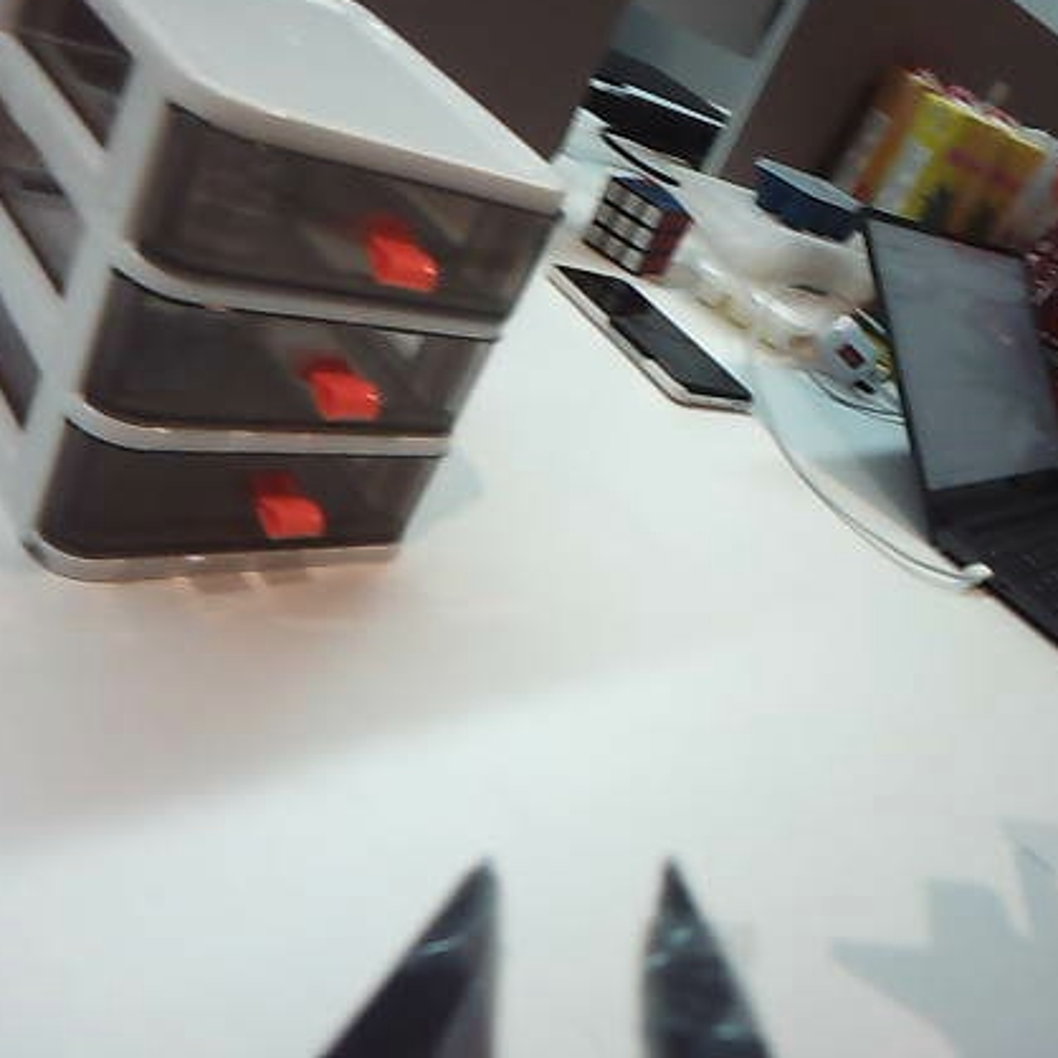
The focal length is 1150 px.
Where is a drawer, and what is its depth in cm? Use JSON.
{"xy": [178, 363], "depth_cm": 32.9}
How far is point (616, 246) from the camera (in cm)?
92.9
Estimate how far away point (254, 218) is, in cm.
31.4
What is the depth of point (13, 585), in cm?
33.4
